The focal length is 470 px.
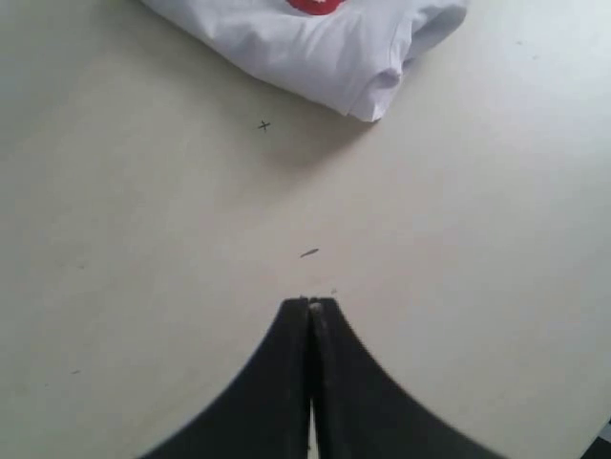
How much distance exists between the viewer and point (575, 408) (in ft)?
1.053

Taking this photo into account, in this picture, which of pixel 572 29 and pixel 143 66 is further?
pixel 572 29

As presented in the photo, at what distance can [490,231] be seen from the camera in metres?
0.357

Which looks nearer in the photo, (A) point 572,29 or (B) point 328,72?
(B) point 328,72

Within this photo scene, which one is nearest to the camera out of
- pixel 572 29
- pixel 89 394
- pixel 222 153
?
pixel 89 394

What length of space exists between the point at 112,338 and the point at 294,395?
256 mm

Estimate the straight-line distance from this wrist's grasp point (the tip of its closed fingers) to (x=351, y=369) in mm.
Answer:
38

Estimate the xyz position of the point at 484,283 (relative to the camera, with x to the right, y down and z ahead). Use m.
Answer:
(0.131, 0.054, 0.343)

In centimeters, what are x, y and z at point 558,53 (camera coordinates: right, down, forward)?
(23.0, -14.0, 42.7)

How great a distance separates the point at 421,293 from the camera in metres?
0.334

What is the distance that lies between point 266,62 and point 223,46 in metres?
0.035

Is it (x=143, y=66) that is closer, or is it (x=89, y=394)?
(x=89, y=394)

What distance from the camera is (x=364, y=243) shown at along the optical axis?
0.341 m

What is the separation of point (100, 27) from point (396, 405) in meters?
0.387

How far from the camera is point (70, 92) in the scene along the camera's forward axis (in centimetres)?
35.0

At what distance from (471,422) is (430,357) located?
0.046 metres

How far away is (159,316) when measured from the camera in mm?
304

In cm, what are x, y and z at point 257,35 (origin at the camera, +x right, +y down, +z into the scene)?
(-3.3, -12.4, 33.9)

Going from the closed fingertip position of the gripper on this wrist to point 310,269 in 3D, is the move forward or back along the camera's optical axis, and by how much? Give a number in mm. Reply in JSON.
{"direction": "forward", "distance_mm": 209}

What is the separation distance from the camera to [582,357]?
0.334m

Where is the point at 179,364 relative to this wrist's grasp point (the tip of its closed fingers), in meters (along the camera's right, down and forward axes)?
(-0.080, 0.066, 0.176)

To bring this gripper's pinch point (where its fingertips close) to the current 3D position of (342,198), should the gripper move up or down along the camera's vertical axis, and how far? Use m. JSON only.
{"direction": "up", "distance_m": 0.039}

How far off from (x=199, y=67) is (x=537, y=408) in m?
0.346

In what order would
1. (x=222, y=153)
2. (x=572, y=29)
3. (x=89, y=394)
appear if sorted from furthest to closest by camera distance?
(x=572, y=29) → (x=222, y=153) → (x=89, y=394)

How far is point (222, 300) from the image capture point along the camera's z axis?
31.3cm

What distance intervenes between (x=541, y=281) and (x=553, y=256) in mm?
23

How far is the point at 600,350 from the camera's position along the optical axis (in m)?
0.338
